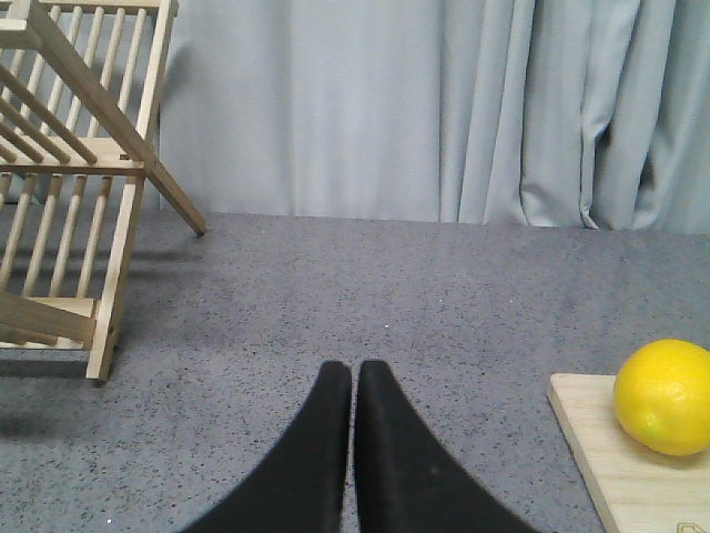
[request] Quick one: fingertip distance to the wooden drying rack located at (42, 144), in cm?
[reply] I estimate 41.2 centimeters.
